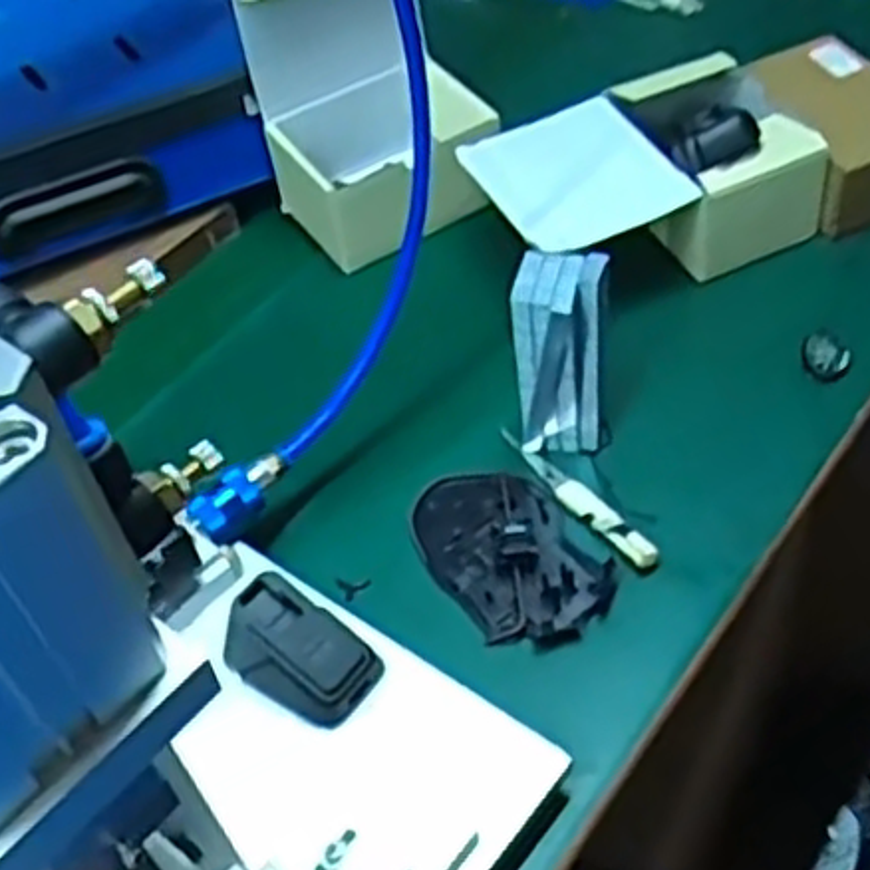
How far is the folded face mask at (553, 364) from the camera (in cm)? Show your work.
Opposite edges: (561, 253), (552, 451)
Actual size parallel to the image plane ≈ 10.0 cm
Apparent size = √((561 - 552)² + (451 - 253)²) = 198 px
Focal length ≈ 1190 px
Distance = focal length × actual size / apparent size = 1190 × 10.0 / 198 = 60.1 cm
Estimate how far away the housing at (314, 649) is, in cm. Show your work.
Opposite edges: (231, 605), (360, 701)
Actual size parallel to the image plane ≈ 7.0 cm
Apparent size = √((360 - 231)² + (701 - 605)²) = 161 px
Distance = focal length × actual size / apparent size = 1190 × 7.0 / 161 = 51.7 cm
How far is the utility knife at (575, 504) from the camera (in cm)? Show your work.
Opposite edges: (500, 433), (657, 566)
Actual size parallel to the image plane ≈ 10.5 cm
Apparent size = √((657 - 500)² + (566 - 433)²) = 206 px
Distance = focal length × actual size / apparent size = 1190 × 10.5 / 206 = 60.7 cm
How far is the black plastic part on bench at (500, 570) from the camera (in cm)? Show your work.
Opposite edges: (439, 479), (576, 638)
Actual size parallel to the image plane ≈ 10.4 cm
Apparent size = √((576 - 439)² + (638 - 479)²) = 210 px
Distance = focal length × actual size / apparent size = 1190 × 10.4 / 210 = 58.9 cm
